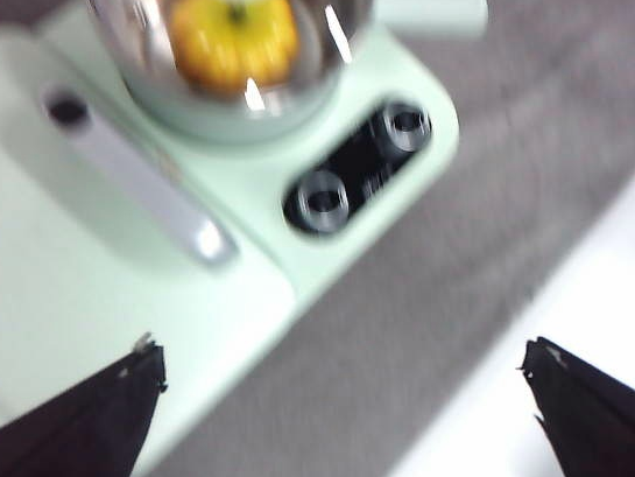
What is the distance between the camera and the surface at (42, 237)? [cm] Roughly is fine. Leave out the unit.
31
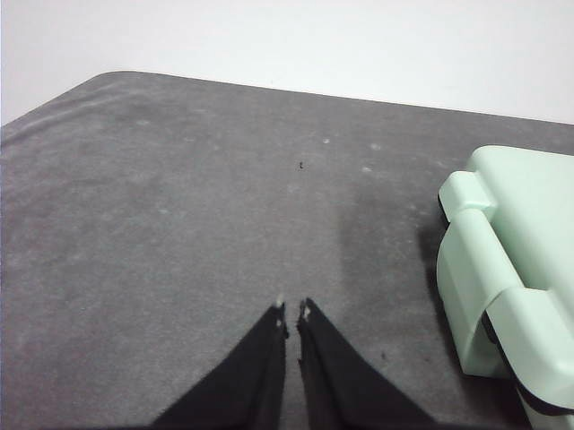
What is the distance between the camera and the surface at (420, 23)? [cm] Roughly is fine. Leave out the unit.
61
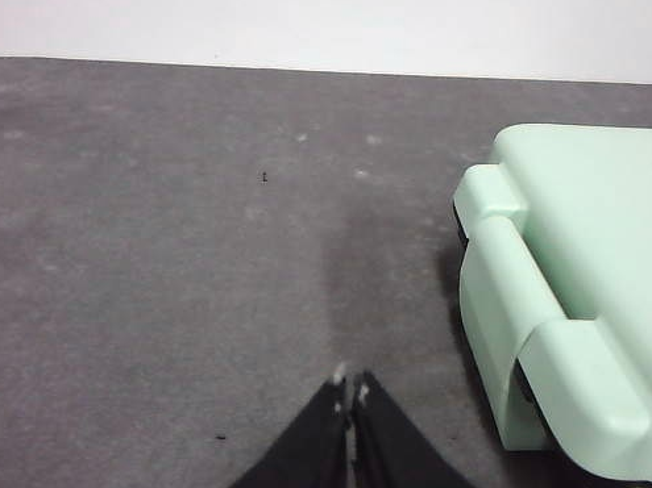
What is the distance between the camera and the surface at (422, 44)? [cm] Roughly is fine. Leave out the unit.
67
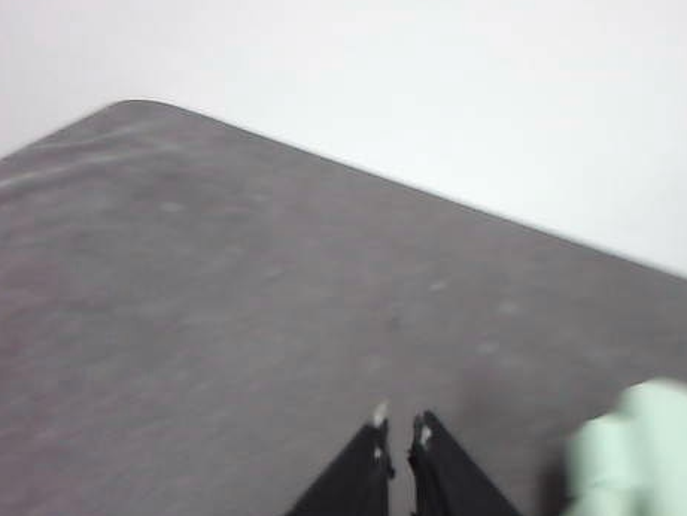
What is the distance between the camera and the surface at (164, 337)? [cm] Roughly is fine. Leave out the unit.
45
